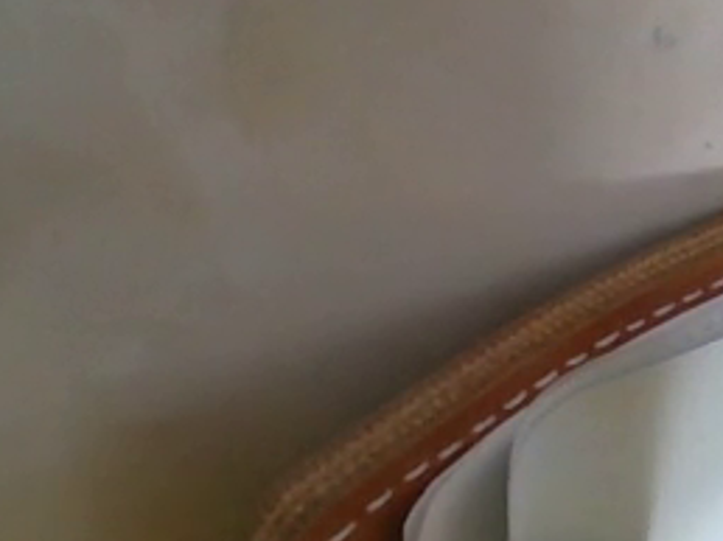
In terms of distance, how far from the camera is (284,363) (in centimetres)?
7.3

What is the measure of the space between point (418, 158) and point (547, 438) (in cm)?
2.3

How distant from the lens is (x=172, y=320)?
0.220 ft

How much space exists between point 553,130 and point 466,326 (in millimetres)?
15

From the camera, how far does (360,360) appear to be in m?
0.075

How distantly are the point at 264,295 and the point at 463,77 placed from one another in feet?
0.059

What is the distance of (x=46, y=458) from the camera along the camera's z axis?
0.069 metres

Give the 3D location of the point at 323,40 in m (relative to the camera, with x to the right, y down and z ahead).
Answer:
(-0.002, -0.013, 0.061)

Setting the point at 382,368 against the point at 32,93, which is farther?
the point at 382,368

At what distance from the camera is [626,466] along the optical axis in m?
0.084

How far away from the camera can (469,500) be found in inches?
2.93

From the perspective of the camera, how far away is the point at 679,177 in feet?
0.260

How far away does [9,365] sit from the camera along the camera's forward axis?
0.064 metres

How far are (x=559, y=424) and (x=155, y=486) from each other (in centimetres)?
2.8

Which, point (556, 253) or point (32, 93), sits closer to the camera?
point (32, 93)

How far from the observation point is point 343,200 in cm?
6.8

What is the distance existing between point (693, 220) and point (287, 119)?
35 mm

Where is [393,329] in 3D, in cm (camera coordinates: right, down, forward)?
(0.2, 0.4, 7.5)

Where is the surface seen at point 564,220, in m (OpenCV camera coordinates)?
(0.014, -0.004, 0.076)
